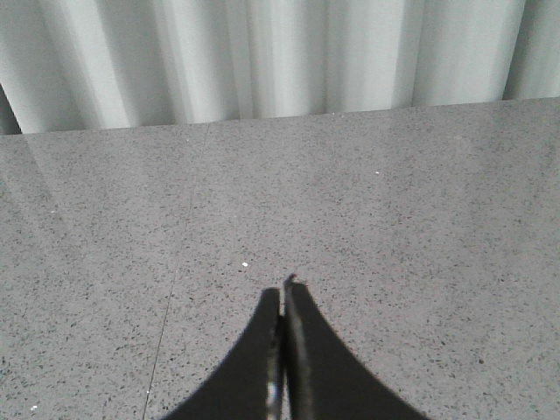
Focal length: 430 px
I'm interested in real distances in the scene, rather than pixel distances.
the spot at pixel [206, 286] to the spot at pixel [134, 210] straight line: 15.1 cm
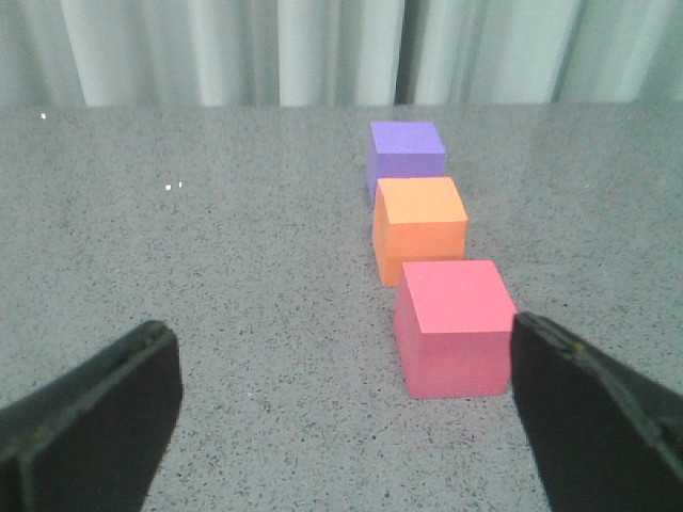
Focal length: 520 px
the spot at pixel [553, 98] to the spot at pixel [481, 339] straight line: 52.7 cm
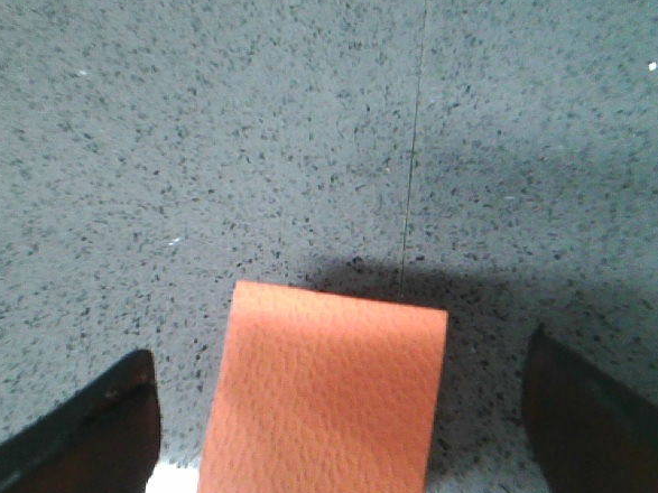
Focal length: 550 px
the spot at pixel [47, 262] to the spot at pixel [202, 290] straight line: 7.0 cm
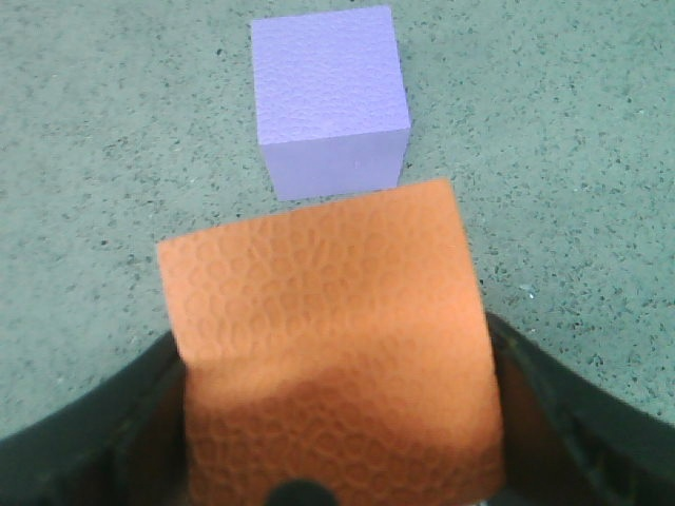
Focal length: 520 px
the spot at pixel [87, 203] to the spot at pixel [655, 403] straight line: 28.0 cm
